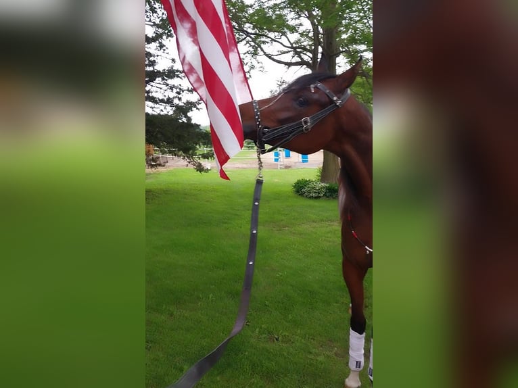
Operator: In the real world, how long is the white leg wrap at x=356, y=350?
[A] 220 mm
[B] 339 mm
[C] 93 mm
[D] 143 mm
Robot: [A] 220 mm
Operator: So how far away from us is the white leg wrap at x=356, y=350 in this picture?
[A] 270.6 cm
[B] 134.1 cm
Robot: [A] 270.6 cm
